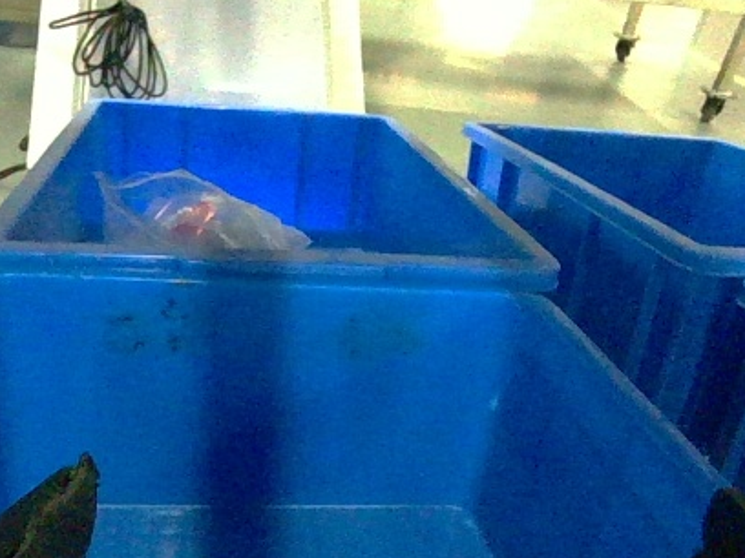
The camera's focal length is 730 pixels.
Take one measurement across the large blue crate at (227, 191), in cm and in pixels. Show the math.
Real size ≈ 34.8 cm
Endpoints: (21, 184), (490, 202)
Apparent size = √((490 - 21)² + (202 - 184)²) = 469 px
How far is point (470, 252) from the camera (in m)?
0.56
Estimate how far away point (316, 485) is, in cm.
46.7
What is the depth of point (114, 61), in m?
0.98
